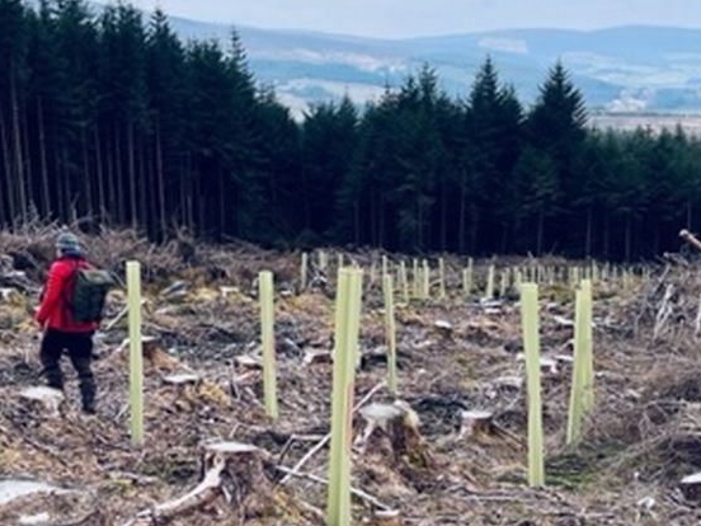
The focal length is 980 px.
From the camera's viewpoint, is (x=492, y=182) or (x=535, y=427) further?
(x=492, y=182)

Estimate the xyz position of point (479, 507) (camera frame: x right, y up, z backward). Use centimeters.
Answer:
(78, -147, -584)

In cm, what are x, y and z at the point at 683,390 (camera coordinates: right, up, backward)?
(274, -105, -792)

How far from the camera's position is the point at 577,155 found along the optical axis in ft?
131

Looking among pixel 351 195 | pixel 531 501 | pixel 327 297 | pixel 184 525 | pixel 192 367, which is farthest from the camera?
pixel 351 195

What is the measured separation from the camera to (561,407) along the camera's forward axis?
9.21m

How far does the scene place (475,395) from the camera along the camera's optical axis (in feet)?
32.1

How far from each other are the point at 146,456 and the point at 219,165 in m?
31.8

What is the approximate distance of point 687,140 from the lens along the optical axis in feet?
158

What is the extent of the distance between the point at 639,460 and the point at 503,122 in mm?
35128

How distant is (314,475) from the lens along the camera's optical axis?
234 inches

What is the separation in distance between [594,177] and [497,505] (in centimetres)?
3469

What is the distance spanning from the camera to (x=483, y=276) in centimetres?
3093

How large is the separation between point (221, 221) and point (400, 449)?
106 ft

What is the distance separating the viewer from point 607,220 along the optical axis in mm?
39995

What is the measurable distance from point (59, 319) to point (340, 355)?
11.5 ft

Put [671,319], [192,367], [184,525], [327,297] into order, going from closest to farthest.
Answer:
[184,525], [192,367], [671,319], [327,297]

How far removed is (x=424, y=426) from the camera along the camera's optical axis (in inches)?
339

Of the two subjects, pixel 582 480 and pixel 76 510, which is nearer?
pixel 76 510

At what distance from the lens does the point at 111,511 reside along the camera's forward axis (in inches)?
155

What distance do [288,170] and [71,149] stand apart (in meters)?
9.77

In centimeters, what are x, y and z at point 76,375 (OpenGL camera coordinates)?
(-247, -102, -892)

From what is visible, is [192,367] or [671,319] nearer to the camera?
[192,367]
